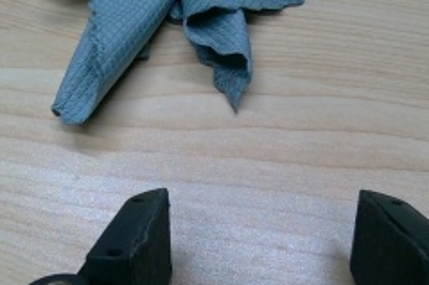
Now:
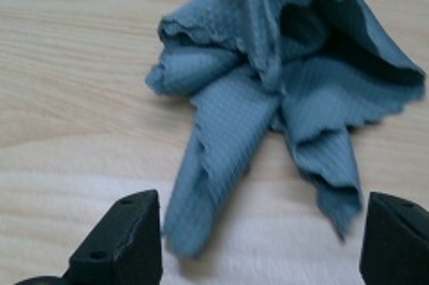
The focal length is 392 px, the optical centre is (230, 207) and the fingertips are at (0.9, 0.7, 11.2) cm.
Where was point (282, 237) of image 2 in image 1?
[177, 111]
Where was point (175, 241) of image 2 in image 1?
[64, 114]
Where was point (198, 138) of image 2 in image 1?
[92, 22]
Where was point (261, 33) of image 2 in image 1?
out of view
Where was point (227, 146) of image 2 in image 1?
[119, 24]
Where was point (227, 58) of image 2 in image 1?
out of view
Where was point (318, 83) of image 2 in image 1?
out of view
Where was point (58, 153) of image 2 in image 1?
out of view
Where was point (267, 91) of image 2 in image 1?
out of view
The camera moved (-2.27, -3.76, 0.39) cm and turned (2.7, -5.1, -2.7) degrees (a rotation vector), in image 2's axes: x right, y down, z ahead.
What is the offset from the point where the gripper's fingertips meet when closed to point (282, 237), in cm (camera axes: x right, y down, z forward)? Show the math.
In image 1: (177, 111)
Lens distortion: small
Without the rotation = (177, 111) rotated by (-2.7, 5.1, 2.7) degrees = (217, 129)
Parallax in y = 129 - 237 = -108 px
Pixels from centre = 129 - 207 = -78 px
Depth = (focal length * move down - pixels from centre * move ahead) / parallax = (392 * (-3.76) - (-78) * 0.39) / (-108) = (-1473.92 - (-30.42)) / (-108) = -1443.5 / (-108) = 13.4 cm
Right of the camera = (x - centre x) * depth / focal length = (282 - 230) * 13.4 / 392 = 1.8 cm
Down from the camera = (y - centre y) * depth / focal length = (237 - 207) * 13.4 / 392 = 1.0 cm
Offset = (right, down, depth) - fingertips = (1.8, 1.0, 13.4) - (0.9, 0.7, 11.2) = (0.9, 0.3, 2.2) cm
Between the fingers? no
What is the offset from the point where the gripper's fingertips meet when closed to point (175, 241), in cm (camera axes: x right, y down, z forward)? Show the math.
In image 1: (64, 114)
Lens distortion: small
Without the rotation = (64, 114) rotated by (-2.7, 5.1, 2.7) degrees = (109, 129)
Parallax in y = 129 - 241 = -112 px
Pixels from centre = 129 - 207 = -78 px
Depth = (focal length * move down - pixels from centre * move ahead) / parallax = (392 * (-3.76) - (-78) * 0.39) / (-112) = (-1473.92 - (-30.42)) / (-112) = -1443.5 / (-112) = 12.9 cm
Right of the camera = (x - centre x) * depth / focal length = (175 - 230) * 12.9 / 392 = -1.8 cm
Down from the camera = (y - centre y) * depth / focal length = (241 - 207) * 12.9 / 392 = 1.1 cm
Offset = (right, down, depth) - fingertips = (-1.8, 1.1, 12.9) - (0.9, 0.7, 11.2) = (-2.7, 0.4, 1.7) cm
Between the fingers? maybe
